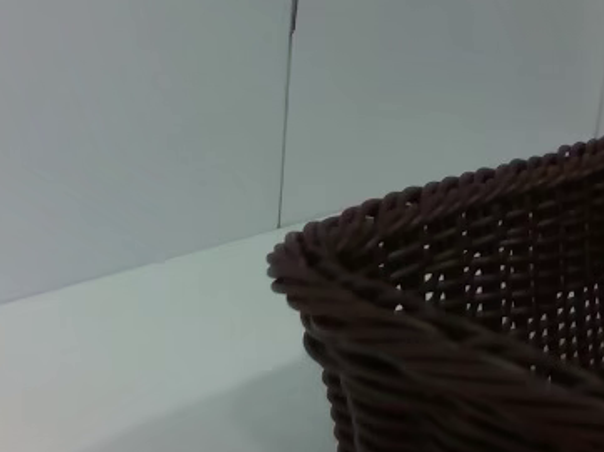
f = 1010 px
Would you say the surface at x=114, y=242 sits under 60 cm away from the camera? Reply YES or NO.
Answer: YES
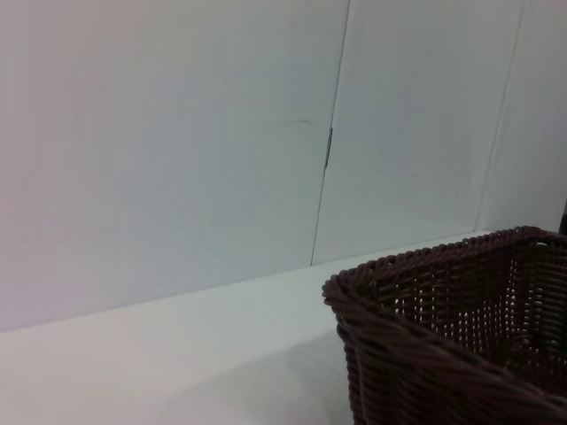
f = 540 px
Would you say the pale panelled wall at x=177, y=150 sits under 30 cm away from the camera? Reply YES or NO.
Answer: NO
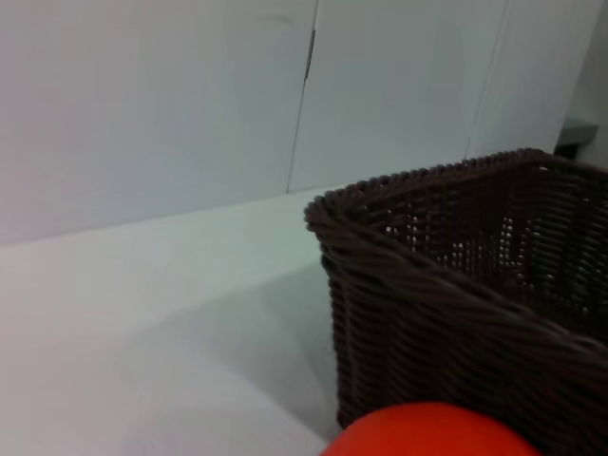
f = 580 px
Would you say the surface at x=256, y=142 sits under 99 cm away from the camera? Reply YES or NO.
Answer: YES
